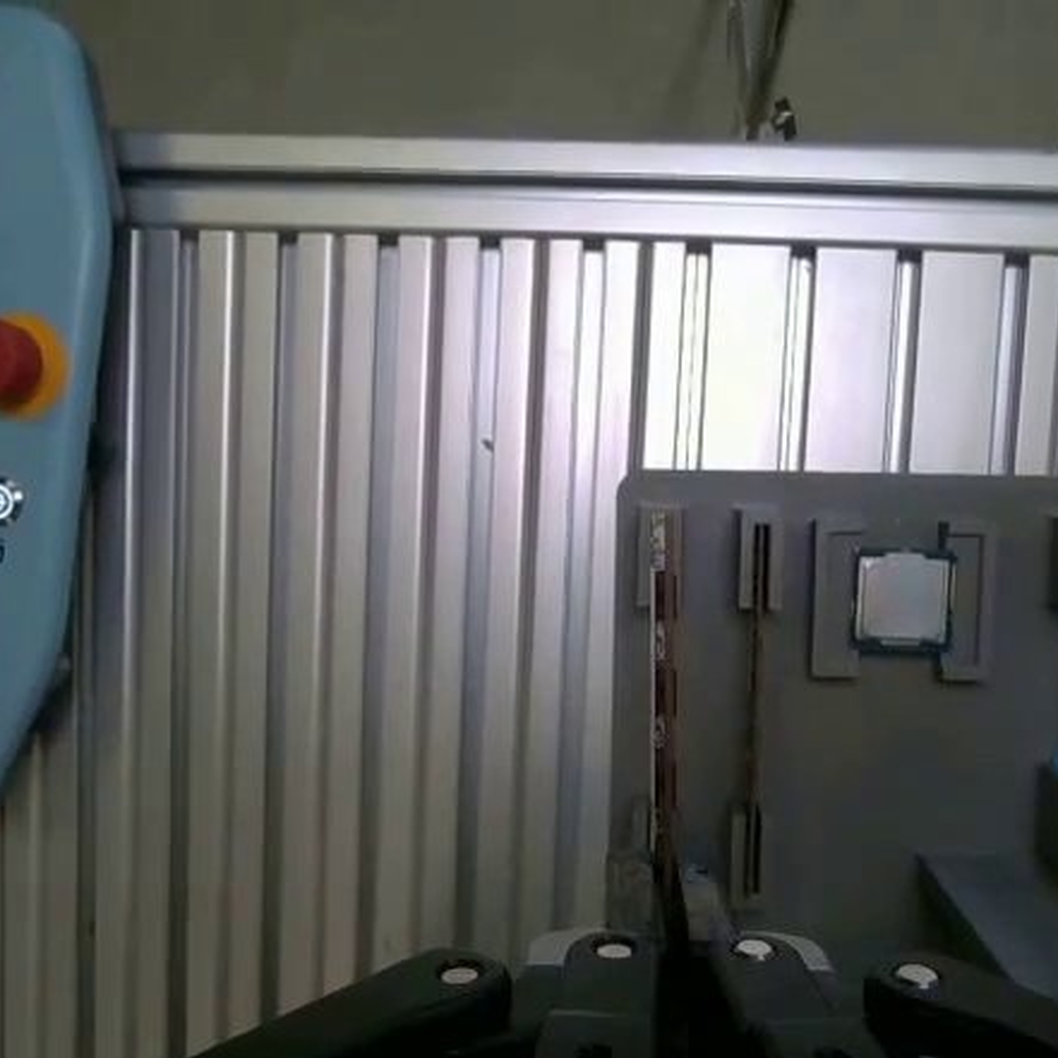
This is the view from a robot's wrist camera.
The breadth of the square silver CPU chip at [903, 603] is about 3.3 centimeters.
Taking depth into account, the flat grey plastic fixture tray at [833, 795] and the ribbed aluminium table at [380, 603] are 18.9 centimeters apart.
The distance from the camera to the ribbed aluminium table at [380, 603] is 37.1 centimeters.
